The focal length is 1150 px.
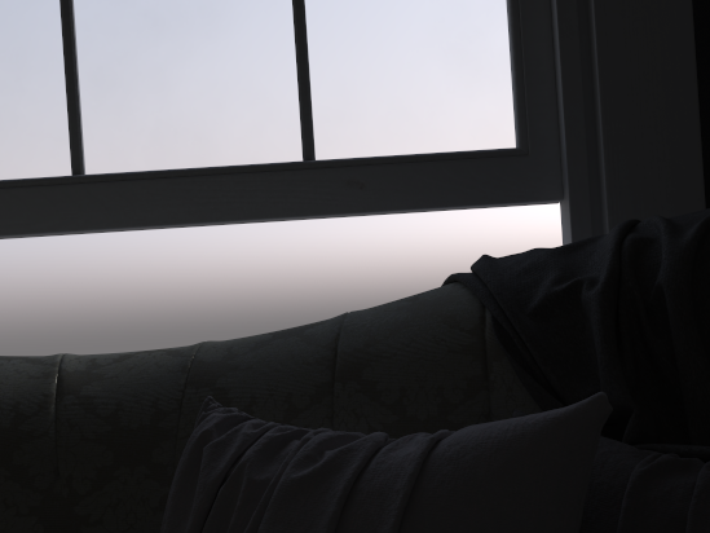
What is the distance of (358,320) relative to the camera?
162 cm

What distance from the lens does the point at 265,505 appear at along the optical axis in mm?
1208

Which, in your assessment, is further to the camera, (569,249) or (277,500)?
(569,249)

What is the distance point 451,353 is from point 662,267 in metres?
0.29

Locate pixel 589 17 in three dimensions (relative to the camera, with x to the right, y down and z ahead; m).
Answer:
(0.43, -0.45, 2.10)

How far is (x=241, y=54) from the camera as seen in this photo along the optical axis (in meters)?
2.18

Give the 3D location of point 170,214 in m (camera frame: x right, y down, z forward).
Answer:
(-0.34, -0.09, 2.13)

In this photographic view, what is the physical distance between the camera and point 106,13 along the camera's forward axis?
7.17 feet

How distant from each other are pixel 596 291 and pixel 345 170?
798 millimetres

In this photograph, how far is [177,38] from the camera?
7.15ft

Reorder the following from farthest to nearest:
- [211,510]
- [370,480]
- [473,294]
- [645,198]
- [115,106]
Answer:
[115,106] > [645,198] > [473,294] > [211,510] > [370,480]

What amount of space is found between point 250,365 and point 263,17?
2.78 feet

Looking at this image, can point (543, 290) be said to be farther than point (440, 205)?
No

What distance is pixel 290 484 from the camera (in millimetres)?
1201

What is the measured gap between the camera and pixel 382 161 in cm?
214

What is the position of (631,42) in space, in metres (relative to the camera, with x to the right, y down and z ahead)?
(0.49, -0.40, 2.05)

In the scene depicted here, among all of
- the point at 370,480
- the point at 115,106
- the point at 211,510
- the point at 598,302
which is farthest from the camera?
the point at 115,106

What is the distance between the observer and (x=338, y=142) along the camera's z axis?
2164 millimetres

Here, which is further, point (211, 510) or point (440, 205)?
point (440, 205)

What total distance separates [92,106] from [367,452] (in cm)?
119

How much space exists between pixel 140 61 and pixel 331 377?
912mm

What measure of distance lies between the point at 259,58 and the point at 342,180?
278 millimetres

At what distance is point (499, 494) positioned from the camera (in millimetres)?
1112
